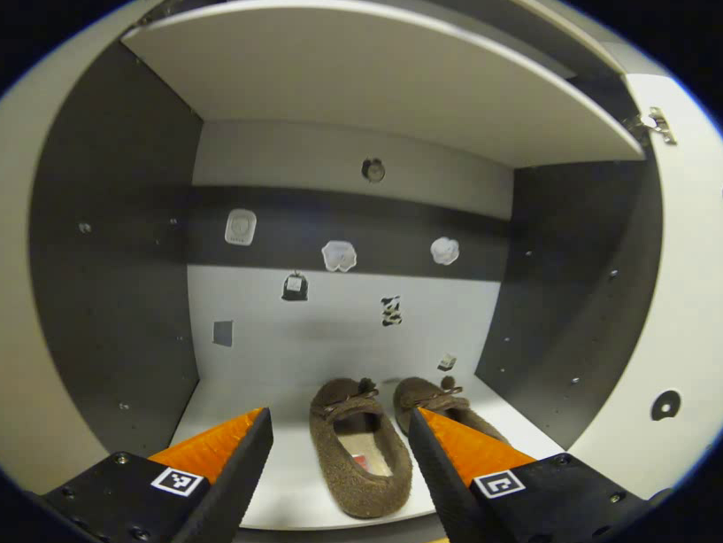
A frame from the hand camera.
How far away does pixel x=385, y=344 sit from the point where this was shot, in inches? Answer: About 16.8 inches.
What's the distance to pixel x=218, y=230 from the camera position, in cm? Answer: About 33.7 centimetres.
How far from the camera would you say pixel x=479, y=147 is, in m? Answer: About 0.363 metres.
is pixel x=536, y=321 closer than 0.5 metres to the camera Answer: Yep.
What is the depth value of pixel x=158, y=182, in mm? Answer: About 221 millimetres.
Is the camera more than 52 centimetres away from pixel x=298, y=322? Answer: Nope.
